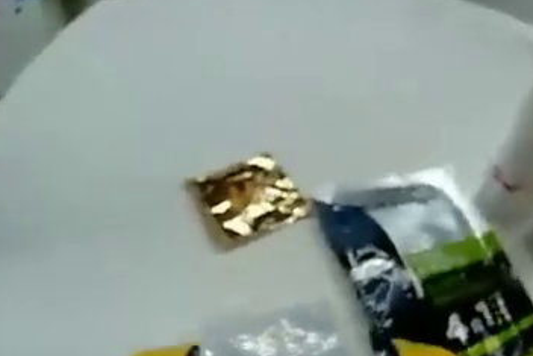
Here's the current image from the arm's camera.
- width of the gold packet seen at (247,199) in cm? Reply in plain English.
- A gripper closing on the gold packet seen at (247,199) needs an opening of about 6.1 cm.
